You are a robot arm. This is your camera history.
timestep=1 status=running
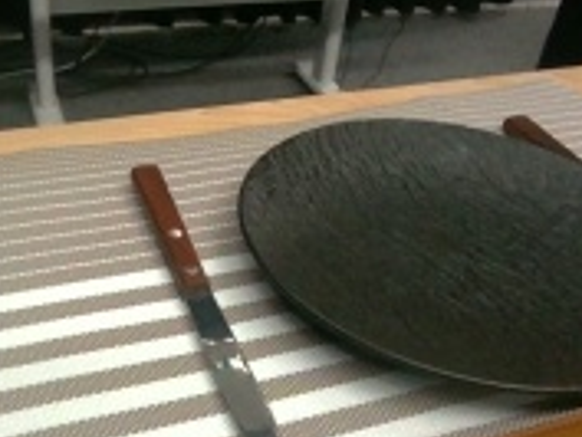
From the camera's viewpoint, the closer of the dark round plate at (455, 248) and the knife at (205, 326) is the knife.
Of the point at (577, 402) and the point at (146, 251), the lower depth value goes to the point at (577, 402).
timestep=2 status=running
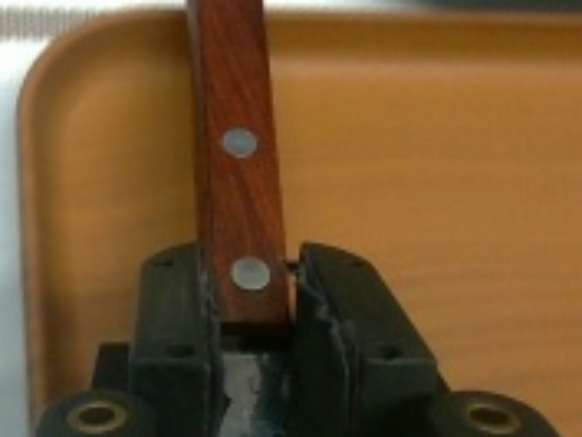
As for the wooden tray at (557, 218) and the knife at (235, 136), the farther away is the wooden tray.
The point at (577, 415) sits 6 inches from the camera.
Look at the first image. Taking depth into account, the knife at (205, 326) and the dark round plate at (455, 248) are 5 inches apart.
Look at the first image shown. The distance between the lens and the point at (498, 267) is 14 inches.
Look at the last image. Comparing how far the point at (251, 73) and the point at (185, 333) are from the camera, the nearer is the point at (185, 333).
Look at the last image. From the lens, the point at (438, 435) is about 3 inches away.
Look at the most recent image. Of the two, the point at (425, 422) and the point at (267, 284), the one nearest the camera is the point at (425, 422).
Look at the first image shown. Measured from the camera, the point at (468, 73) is 88 inches away.
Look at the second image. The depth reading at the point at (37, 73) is 6 inches.
